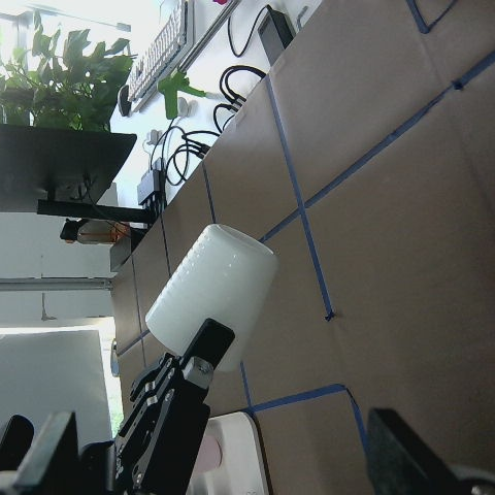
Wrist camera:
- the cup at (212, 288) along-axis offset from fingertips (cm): 15.8
